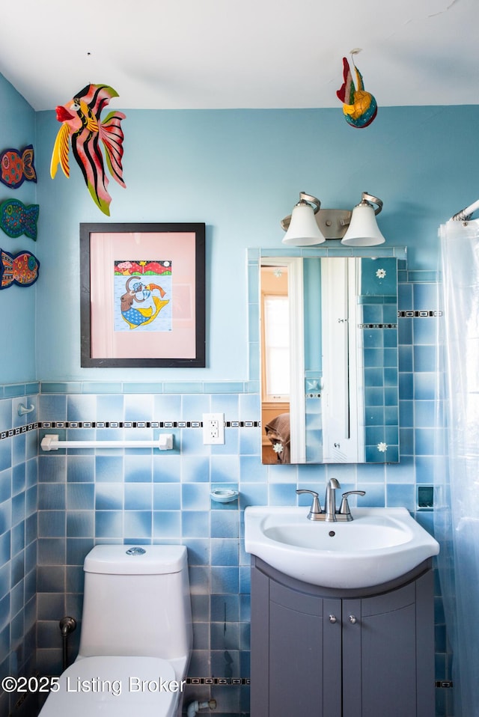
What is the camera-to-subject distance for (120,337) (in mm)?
1829

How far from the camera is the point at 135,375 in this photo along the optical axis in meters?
1.84

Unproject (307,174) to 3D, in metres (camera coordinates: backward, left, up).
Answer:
(-1.84, -0.26, 0.71)

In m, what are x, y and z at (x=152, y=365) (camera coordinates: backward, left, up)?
(-1.83, 0.33, -0.03)

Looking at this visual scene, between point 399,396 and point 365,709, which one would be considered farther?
point 399,396

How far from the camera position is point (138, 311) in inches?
71.9

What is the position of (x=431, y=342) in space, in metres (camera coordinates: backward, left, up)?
(-1.84, -0.73, 0.06)

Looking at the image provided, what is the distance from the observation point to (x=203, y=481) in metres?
1.83

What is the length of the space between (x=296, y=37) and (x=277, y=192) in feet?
1.70

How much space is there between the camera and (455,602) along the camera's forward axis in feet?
5.37

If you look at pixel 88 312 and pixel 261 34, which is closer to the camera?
pixel 261 34

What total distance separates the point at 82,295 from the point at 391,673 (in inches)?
65.2

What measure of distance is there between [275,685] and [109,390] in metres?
1.14

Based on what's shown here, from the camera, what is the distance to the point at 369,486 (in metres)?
1.84

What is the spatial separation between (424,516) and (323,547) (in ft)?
1.46

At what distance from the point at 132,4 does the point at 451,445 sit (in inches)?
64.3

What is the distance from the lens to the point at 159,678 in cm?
145

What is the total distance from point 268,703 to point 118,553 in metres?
0.69

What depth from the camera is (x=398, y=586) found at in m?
1.50

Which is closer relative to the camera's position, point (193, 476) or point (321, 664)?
point (321, 664)

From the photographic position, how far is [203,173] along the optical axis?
1841 millimetres
